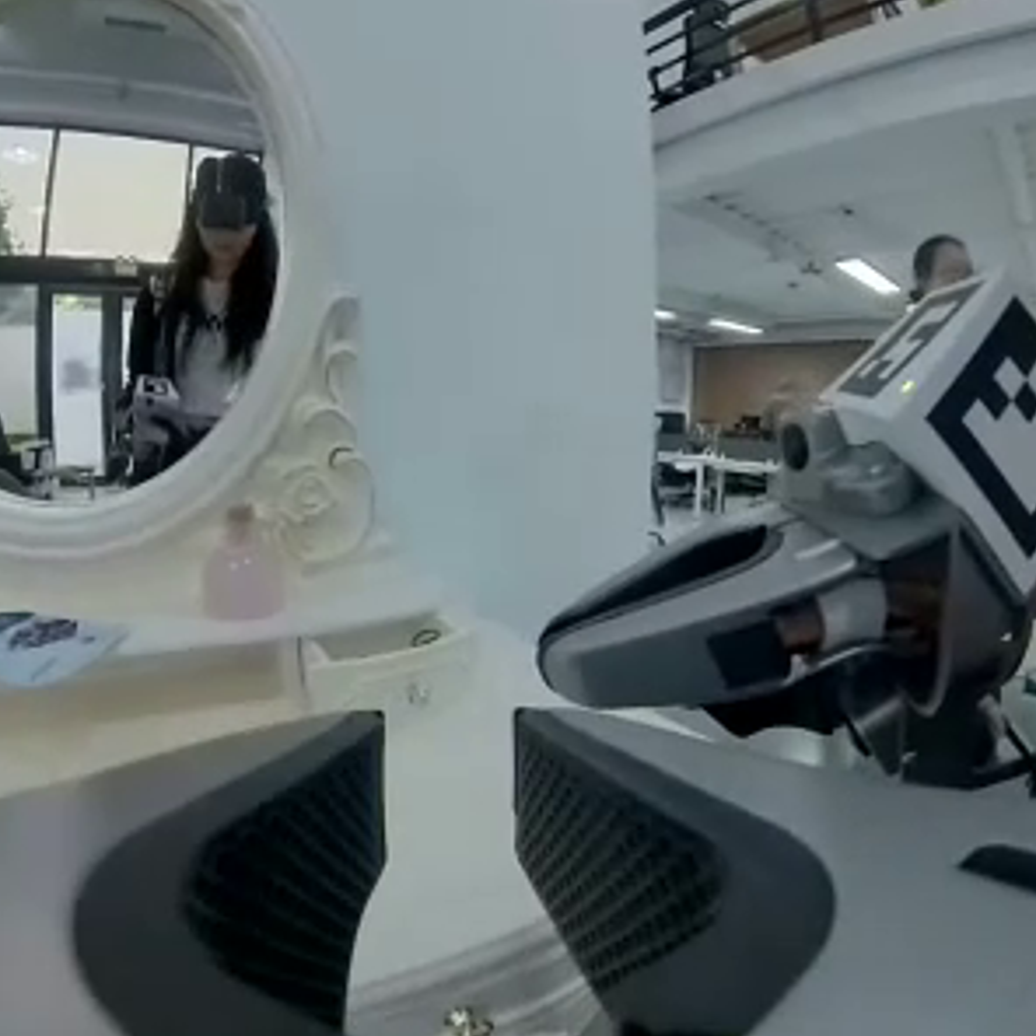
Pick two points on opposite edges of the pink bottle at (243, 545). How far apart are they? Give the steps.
Physical size ≈ 10.4 cm
Edge pixels: (243, 505), (243, 617)
Size in pixels = 617 − 505 = 112 px
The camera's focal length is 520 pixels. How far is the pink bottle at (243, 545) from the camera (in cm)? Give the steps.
Distance from the camera = focal length × physical size / size in pixels = 520 × 10.4 / 112 = 48.3 cm
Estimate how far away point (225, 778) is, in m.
0.08
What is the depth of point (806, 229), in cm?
348.7
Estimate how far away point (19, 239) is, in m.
0.43
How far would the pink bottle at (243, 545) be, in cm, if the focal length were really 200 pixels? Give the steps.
Distance from the camera = focal length × physical size / size in pixels = 200 × 10.4 / 112 = 18.6 cm
